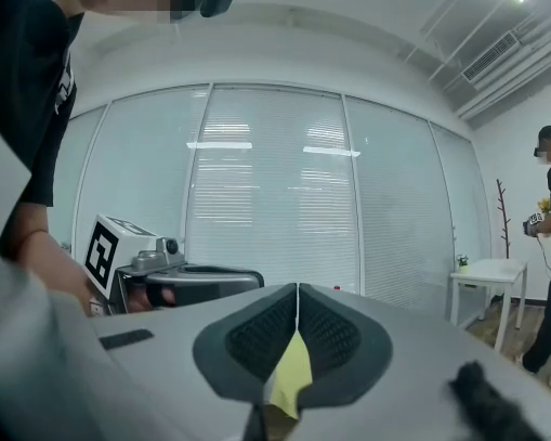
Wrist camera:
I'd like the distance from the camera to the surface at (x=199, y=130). 41.2 in
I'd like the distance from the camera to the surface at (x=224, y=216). 39.7 in
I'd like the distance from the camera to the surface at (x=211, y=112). 42.1 in
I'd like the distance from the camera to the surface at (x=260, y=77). 43.7 in
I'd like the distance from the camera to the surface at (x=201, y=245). 38.7 in
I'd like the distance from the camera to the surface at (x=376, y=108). 45.1 in
